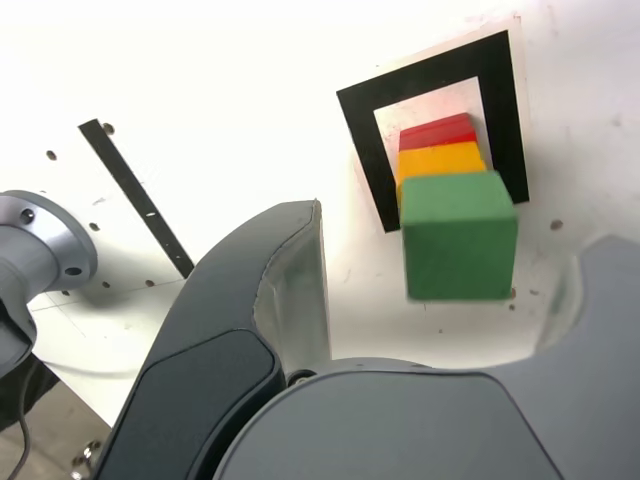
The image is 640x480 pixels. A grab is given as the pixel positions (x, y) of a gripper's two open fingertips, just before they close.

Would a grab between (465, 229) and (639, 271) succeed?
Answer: No

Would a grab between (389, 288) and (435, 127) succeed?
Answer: Yes

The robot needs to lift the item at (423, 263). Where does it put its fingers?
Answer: [[379, 226], [529, 215]]

